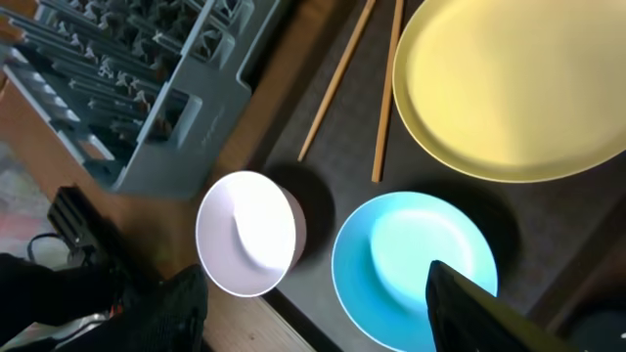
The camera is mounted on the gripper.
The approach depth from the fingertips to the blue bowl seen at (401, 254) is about 0.154 m.
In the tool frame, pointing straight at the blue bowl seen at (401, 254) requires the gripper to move down.
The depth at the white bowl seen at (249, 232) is 0.357 m.
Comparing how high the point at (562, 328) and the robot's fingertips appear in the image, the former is lower.
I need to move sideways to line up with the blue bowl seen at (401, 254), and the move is 0.080 m to the right.
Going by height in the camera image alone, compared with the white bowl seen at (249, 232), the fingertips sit lower.
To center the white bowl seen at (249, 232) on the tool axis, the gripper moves 0.069 m to the left and 0.136 m down.
